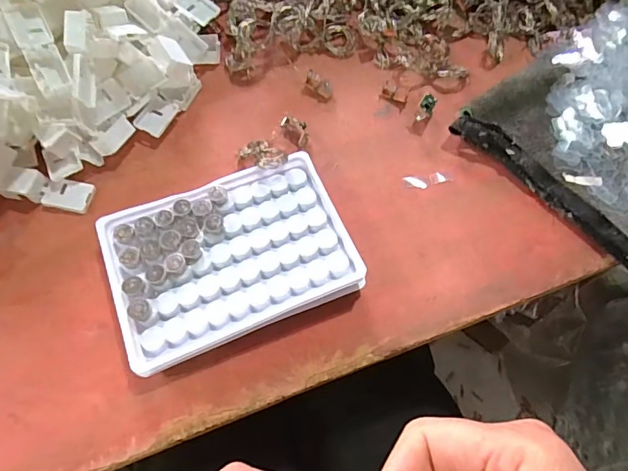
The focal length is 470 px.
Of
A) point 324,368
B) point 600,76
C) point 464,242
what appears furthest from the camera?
point 600,76

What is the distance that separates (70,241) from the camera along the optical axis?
287mm

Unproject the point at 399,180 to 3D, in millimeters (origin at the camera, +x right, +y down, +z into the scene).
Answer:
(56, -36, 303)

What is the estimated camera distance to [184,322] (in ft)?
0.826

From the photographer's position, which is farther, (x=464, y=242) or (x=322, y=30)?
(x=322, y=30)

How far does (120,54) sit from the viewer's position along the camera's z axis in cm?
30.7

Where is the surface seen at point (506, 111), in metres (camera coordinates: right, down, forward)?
(0.132, -0.084, 0.312)

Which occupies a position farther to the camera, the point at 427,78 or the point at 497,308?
the point at 427,78

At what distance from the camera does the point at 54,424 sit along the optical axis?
0.809ft

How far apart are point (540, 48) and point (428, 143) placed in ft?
0.406

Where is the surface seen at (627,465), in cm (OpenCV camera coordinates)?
(43.0, 31.5, 61.8)

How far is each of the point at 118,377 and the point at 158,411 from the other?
0.030 metres

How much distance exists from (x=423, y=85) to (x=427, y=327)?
179mm

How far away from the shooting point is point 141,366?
24.3 cm

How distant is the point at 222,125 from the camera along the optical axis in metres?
0.328

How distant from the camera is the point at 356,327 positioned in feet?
0.859

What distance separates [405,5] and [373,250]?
201 millimetres

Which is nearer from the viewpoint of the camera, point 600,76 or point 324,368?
point 324,368

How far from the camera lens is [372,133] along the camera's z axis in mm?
321

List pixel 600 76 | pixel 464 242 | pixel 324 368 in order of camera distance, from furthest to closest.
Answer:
pixel 600 76 > pixel 464 242 > pixel 324 368

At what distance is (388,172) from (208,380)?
167 millimetres

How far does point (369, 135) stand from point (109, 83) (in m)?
0.171

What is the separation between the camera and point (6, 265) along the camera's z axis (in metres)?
0.284
